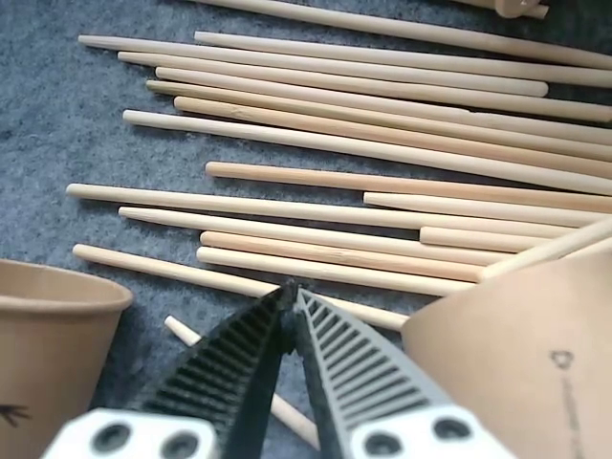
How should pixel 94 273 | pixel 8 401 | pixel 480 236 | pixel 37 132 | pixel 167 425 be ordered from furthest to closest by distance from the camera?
pixel 37 132
pixel 94 273
pixel 480 236
pixel 8 401
pixel 167 425

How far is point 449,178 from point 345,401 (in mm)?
96

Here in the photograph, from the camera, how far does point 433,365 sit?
0.309ft

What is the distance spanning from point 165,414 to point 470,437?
0.054m

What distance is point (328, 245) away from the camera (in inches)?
5.95

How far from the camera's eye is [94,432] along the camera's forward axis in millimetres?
72

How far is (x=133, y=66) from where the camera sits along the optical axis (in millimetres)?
189

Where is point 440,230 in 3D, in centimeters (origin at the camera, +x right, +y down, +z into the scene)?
(4.5, 0.0, 14.4)

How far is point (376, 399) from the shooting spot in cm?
8.3

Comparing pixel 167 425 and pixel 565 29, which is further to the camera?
pixel 565 29

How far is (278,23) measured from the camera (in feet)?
0.589

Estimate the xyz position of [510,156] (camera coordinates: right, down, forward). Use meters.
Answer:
(0.070, -0.025, 0.147)

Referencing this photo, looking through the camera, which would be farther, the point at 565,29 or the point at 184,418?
the point at 565,29

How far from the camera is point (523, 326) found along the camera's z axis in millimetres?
86

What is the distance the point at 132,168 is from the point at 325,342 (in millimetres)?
118

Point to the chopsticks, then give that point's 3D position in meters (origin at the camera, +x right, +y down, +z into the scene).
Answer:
[394, 202], at (0.031, -0.010, 0.150)

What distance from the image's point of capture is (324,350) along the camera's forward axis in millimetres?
99

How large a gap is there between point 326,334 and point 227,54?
0.125 metres
